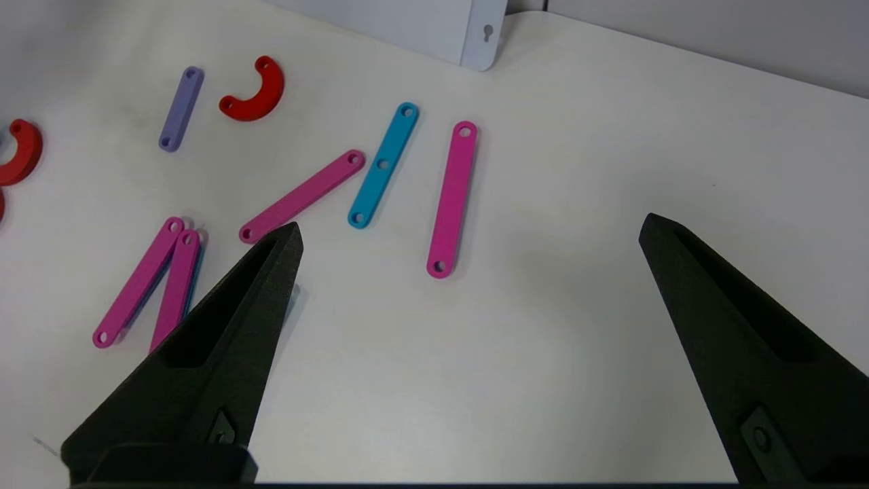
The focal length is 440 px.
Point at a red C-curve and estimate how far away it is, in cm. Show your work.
Location: (248, 109)
Opposite edges: (233, 119), (280, 68)
Apparent span = √((280 - 233)² + (119 - 68)²) = 69 px
Real span ≈ 6.5 cm
Distance = focal length · real span / apparent span = 440 · 6.5 / 69 = 41.4 cm
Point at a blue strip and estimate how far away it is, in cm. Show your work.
Location: (405, 117)
Opposite edges: (355, 227), (412, 103)
Apparent span = √((412 - 355)² + (227 - 103)²) = 136 px
Real span ≈ 11.9 cm
Distance = focal length · real span / apparent span = 440 · 11.9 / 136 = 38.5 cm
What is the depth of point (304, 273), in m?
0.376
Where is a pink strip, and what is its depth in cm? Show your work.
Location: (339, 170)
Opposite edges: (242, 240), (363, 153)
Apparent span = √((363 - 242)² + (240 - 153)²) = 149 px
Real span ≈ 13.2 cm
Distance = focal length · real span / apparent span = 440 · 13.2 / 149 = 39.0 cm
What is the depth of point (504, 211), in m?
0.360
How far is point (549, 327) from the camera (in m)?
0.335
